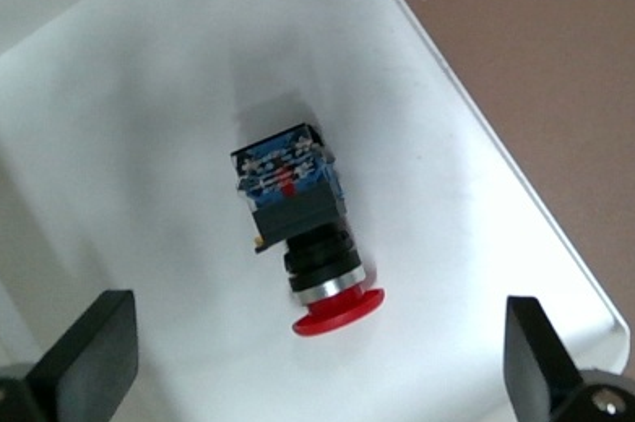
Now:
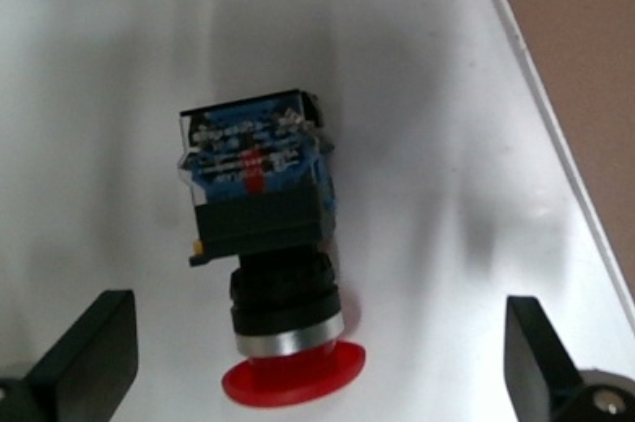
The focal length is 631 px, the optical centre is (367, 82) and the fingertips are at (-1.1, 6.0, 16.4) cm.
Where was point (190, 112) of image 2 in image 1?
[236, 152]
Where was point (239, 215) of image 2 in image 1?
[282, 212]
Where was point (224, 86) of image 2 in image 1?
[251, 130]
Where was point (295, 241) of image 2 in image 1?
[322, 221]
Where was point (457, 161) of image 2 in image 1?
[420, 151]
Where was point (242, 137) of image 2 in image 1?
[274, 161]
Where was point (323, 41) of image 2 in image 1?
[313, 87]
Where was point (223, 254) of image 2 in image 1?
[276, 240]
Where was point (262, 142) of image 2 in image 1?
[288, 161]
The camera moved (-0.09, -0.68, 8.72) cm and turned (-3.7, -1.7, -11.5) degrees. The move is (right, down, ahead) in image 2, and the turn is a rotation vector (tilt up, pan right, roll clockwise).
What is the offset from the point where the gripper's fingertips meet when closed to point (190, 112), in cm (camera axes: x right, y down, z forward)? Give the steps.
Match in image 1: (236, 152)
Lens distortion: small
Without the rotation = (236, 152) rotated by (3.7, 1.7, 11.5) degrees = (249, 86)
Shift in x = 249 − 190 = 59 px
Pixels from centre = 249 − 367 = -118 px
Depth = (focal length × move right − pixels from centre × move ahead) ÷ shift = (631 × (-0.09) − (-118) × 8.72) ÷ 59 = (-56.79 − (-1028.96)) ÷ 59 = 972.17 ÷ 59 = 16.5 cm
Right of the camera = (x − centre x) × depth ÷ focal length = (190 − 367) × 16.5 ÷ 631 = -4.6 cm
Down from the camera = (y − centre y) × depth ÷ focal length = (112 − 82) × 16.5 ÷ 631 = 0.8 cm
Offset = (right, down, depth) − fingertips = (-4.6, 0.8, 16.5) − (-1.1, 6.0, 16.4) = (-3.5, -5.2, 0.1) cm
Between the fingers? no
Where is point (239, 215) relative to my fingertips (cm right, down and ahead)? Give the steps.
Match in image 1: (282, 212)
Lens distortion: small
Without the rotation = (282, 212) rotated by (3.7, 1.7, 11.5) degrees = (282, 153)
Shift in y = 153 − 215 = -62 px
Pixels from centre = 153 − 82 = 71 px
Depth = (focal length × move down − pixels from centre × move ahead) ÷ shift = (631 × (-0.68) − 71 × 8.72) ÷ (-62) = (-429.08 − 619.12) ÷ (-62) = -1048.2 ÷ (-62) = 16.9 cm
Right of the camera = (x − centre x) × depth ÷ focal length = (239 − 367) × 16.9 ÷ 631 = -3.4 cm
Down from the camera = (y − centre y) × depth ÷ focal length = (215 − 82) × 16.9 ÷ 631 = 3.6 cm
Offset = (right, down, depth) − fingertips = (-3.4, 3.6, 16.9) − (-1.1, 6.0, 16.4) = (-2.3, -2.4, 0.5) cm
Between the fingers? no
